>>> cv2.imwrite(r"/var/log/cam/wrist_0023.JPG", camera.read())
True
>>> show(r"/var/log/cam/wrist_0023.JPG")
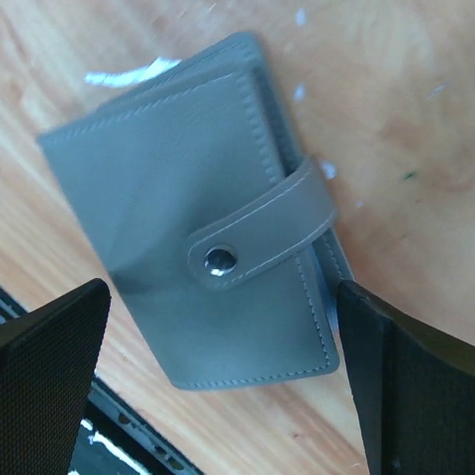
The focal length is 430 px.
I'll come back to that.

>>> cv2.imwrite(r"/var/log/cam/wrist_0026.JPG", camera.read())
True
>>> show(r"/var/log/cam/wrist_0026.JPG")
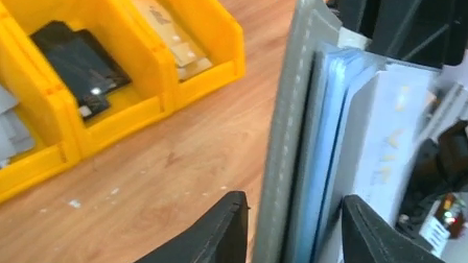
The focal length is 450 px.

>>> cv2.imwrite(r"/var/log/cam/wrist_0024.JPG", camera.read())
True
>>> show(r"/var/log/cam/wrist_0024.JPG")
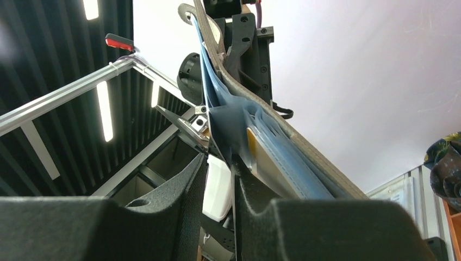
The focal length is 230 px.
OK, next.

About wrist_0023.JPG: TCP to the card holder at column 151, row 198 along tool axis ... 1.1 centimeters
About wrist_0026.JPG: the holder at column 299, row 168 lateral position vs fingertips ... Right 0.2 centimeters
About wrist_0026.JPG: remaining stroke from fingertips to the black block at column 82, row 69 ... 29.7 centimeters
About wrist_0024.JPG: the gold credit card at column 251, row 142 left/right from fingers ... Right 1.9 centimeters
